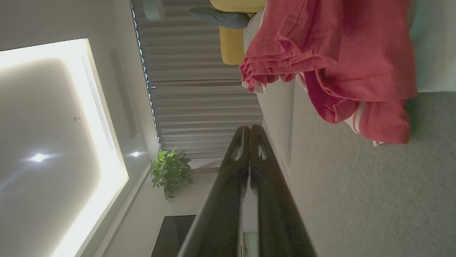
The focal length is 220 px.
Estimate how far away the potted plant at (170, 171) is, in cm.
379.2
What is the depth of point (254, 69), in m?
0.19
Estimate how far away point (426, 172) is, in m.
0.13
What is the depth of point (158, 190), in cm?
366.0
